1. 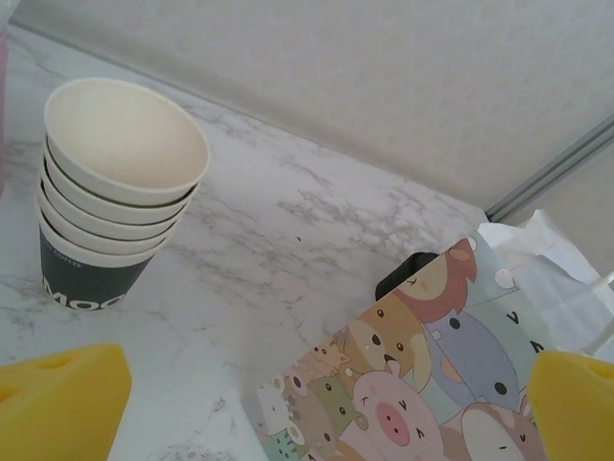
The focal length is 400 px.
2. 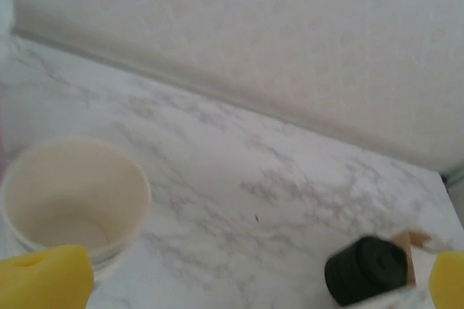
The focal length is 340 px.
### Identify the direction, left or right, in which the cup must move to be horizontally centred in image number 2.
right

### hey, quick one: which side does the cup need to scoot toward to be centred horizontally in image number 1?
right

